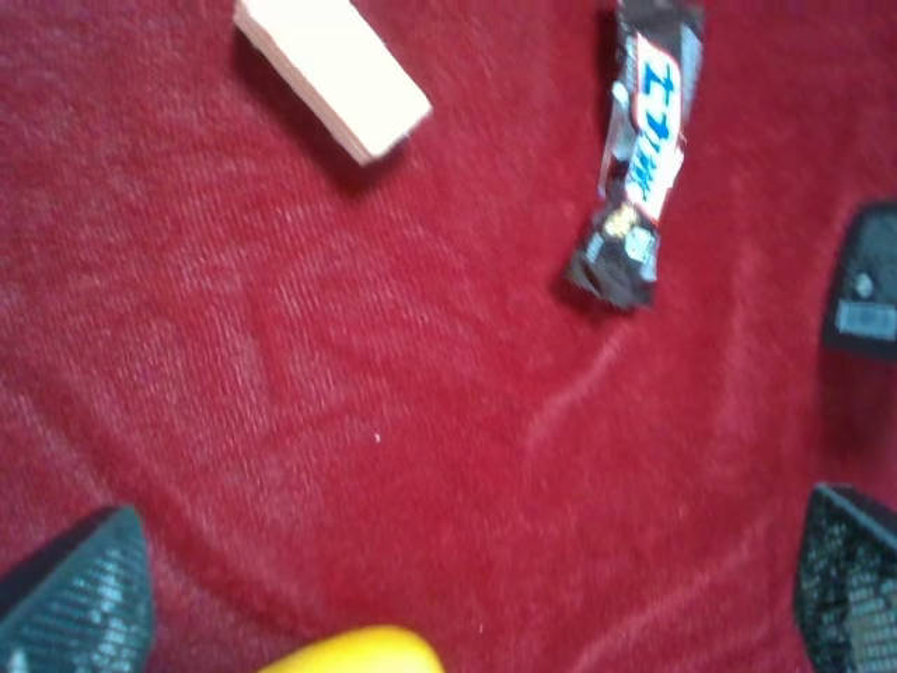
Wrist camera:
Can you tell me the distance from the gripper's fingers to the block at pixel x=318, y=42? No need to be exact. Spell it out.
twenty centimetres
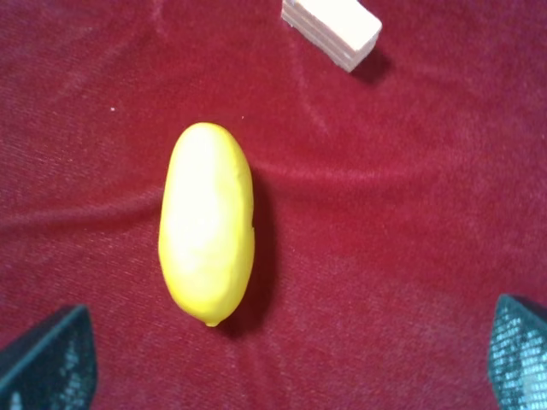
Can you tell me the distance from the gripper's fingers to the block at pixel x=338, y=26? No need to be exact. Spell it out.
twenty-seven centimetres
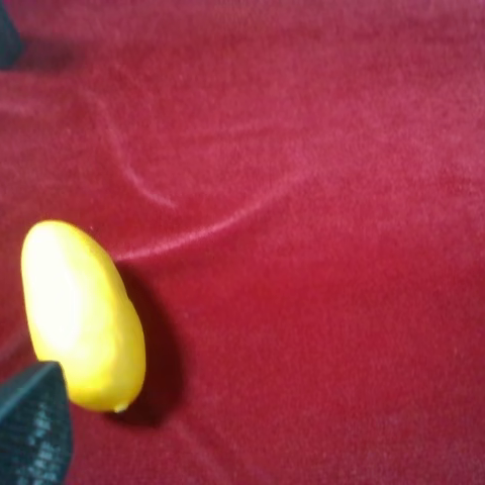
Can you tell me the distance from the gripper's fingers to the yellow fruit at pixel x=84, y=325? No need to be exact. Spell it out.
twenty-four centimetres
